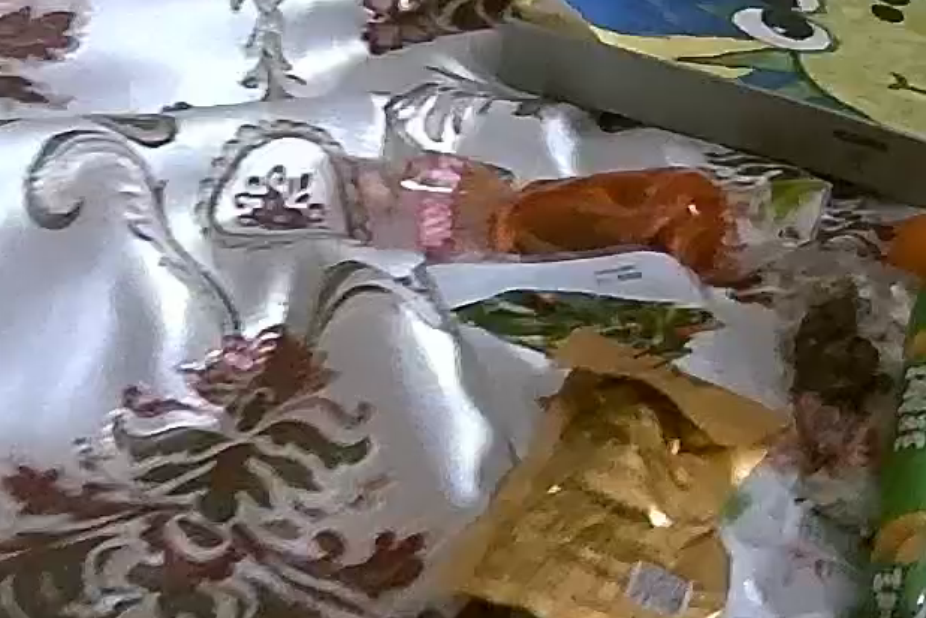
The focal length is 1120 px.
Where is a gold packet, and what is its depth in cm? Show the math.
Pixel: (609, 519)
Opposite edges: (515, 462), (729, 548)
Apparent span = sqrt((729 - 515)^2 + (548 - 462)^2) = 231 px
Actual span: about 5.7 cm
Distance from the camera = focal length * actual span / apparent span = 1120 * 5.7 / 231 = 27.6 cm
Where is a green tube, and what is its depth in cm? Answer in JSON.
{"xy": [911, 475], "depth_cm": 29.0}
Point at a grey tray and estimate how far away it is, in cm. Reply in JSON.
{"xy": [886, 153], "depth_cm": 44.6}
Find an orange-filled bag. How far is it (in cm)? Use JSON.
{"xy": [617, 220], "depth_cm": 37.4}
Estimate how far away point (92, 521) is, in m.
0.24
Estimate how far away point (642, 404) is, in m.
0.28
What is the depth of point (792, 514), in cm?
29.1
